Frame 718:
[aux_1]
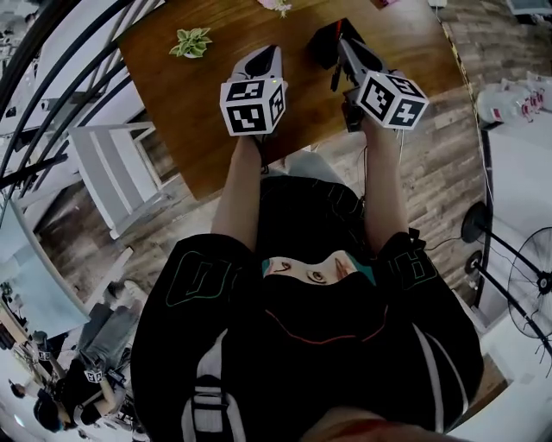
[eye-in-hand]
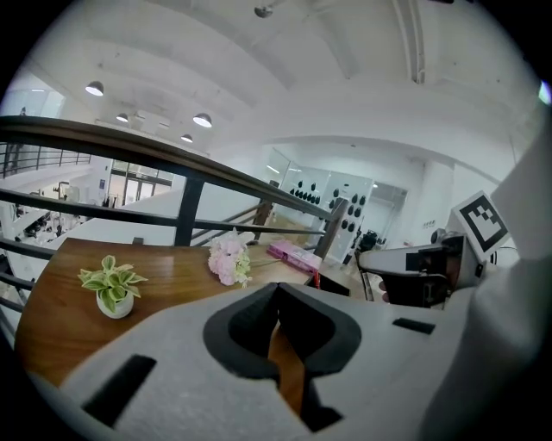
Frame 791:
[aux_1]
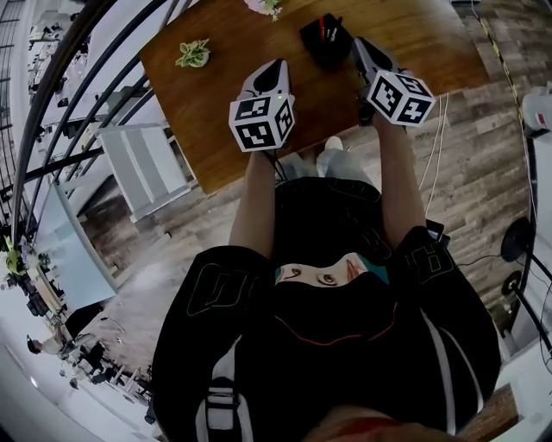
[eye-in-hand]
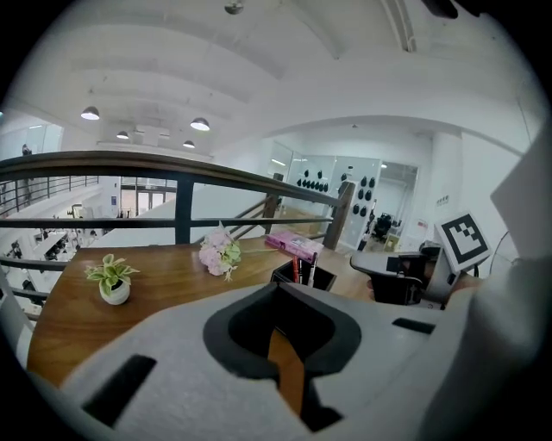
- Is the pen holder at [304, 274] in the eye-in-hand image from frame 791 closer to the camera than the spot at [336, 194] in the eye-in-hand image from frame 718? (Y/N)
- Y
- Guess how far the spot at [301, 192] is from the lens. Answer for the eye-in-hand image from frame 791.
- 0.81m
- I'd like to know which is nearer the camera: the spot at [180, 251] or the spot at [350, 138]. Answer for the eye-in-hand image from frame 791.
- the spot at [180, 251]
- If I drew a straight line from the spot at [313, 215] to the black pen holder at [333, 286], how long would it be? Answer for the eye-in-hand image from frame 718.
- 0.83m
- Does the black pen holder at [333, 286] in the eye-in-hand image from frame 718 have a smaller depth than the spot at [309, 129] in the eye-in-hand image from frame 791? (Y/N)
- Y
